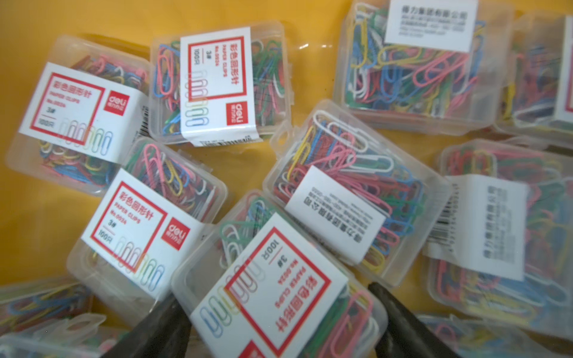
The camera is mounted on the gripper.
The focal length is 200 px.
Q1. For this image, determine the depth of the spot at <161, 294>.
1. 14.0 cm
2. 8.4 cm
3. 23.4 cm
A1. 2.

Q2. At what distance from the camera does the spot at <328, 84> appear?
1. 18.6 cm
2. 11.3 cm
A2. 2.

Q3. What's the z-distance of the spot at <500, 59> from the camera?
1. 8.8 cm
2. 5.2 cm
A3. 1.

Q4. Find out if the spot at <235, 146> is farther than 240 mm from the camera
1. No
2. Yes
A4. 1.

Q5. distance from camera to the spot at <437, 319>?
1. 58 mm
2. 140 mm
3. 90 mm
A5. 3.

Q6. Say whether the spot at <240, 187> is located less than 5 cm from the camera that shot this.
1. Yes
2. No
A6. 2.

